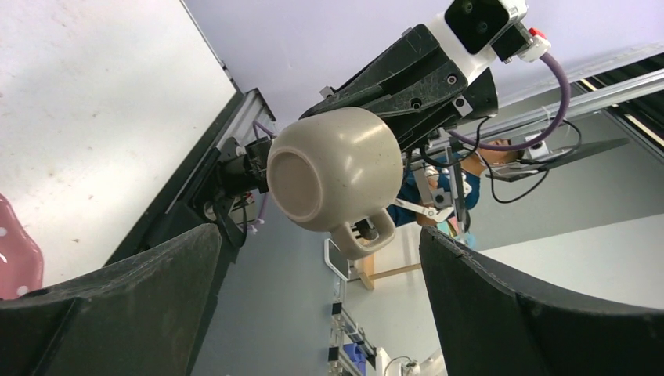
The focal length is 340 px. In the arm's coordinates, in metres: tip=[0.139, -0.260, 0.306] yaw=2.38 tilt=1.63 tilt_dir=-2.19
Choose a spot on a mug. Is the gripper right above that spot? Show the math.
Mug: pixel (332, 168)
Going straight down, the gripper lands: left of the image
Offset right in the image: about -0.013 m (measured in the arm's xy plane; from this camera angle, the point appears right of the landing spot)
Offset up in the image: about 0.024 m
Image right, in the arm's axes = (cos(yaw), sin(yaw)) = (cos(2.38), sin(2.38)) = (-0.724, 0.690)
Image up, in the arm's axes = (-sin(yaw), cos(yaw)) = (-0.690, -0.724)
Move = offset right * image right + offset up * image up = -0.013 * (-0.724, 0.690) + 0.024 * (-0.690, -0.724) = (-0.007, -0.026) m
Goal = tip + move = (0.139, -0.260) + (-0.007, -0.026) = (0.132, -0.286) m
Length of the move = sqrt((-0.007)^2 + (-0.026)^2) = 0.027 m
Lined up (within 0.02 m)? 0.027 >= 0.02, so no
